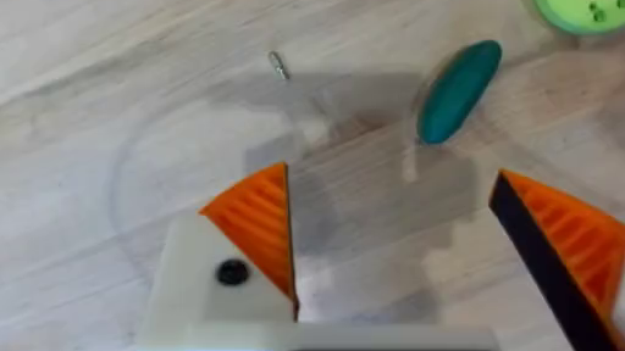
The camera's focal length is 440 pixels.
Find out if the spot at <466, 213> is farther than 0.87 meters from the camera
No.

The tiny screw located at <277, 65> to the vegetable located at <458, 90>, how far (metres)? Reply in plain English.
About 0.141 meters.

Could you estimate how far the tiny screw located at <277, 65> is from the camera (metres)? Reply in plain English.
It's roughly 0.358 meters from the lens.

For this image, determine the depth of the vegetable located at <458, 90>. Report lengths in metres. Reply in plain English.
Roughly 0.334 meters.

